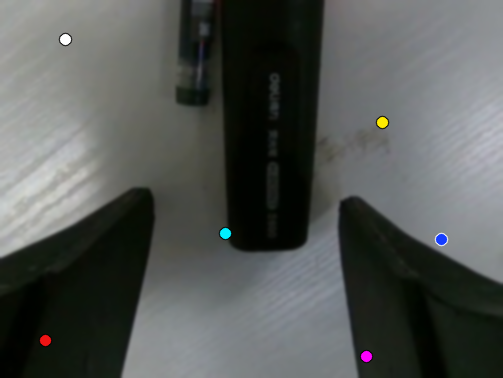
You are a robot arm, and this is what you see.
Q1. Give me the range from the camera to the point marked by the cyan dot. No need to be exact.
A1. roughly 6 in

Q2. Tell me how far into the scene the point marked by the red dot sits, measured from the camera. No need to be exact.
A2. roughly 3 in

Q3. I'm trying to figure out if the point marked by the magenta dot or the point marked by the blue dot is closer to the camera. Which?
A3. the point marked by the magenta dot

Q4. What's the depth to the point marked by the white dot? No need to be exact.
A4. roughly 5 in

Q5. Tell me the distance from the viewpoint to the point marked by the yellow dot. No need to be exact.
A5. roughly 6 in

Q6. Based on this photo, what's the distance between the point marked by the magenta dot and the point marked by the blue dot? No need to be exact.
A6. roughly 3 in

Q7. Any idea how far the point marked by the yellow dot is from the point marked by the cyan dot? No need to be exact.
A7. roughly 2 in

